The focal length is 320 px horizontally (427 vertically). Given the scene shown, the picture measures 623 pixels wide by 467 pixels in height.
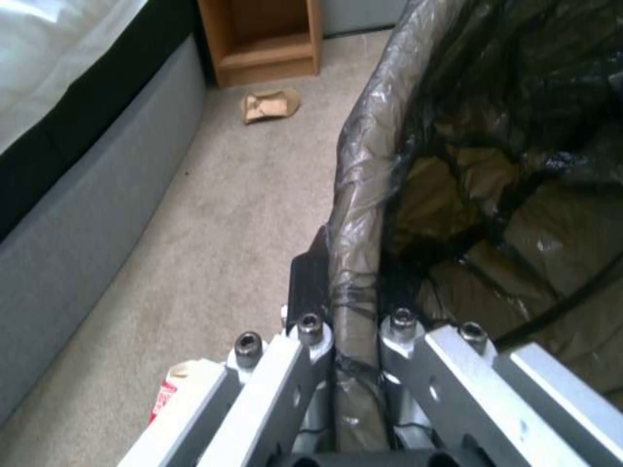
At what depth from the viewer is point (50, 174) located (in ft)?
1.96

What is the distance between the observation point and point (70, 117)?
2.073ft

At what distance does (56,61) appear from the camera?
1.836 feet

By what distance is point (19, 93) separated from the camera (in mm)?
501

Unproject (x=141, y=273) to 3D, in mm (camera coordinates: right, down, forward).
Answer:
(-384, 58, 725)

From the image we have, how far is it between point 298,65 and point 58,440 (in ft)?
3.69

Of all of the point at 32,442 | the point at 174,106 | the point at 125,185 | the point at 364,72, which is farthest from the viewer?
the point at 364,72

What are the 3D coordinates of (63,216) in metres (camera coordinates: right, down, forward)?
(-0.473, -0.031, 0.610)

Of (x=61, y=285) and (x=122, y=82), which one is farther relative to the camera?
(x=122, y=82)

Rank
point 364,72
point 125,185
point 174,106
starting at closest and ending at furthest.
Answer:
1. point 125,185
2. point 174,106
3. point 364,72

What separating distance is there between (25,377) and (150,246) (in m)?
0.29

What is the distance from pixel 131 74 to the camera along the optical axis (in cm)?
80.9

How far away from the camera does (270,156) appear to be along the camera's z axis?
0.96 metres

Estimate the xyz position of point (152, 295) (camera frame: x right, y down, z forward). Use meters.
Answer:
(-0.337, 0.090, 0.681)

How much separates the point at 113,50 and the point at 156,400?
0.60 m

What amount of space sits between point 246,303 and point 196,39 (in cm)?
91.3

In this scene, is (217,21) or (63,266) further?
(217,21)

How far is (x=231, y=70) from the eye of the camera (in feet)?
4.27

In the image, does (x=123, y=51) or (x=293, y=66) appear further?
(x=293, y=66)

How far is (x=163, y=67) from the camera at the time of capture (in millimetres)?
951

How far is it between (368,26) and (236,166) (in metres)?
0.92

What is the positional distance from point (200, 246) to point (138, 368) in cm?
24.4

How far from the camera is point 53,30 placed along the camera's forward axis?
0.54 m
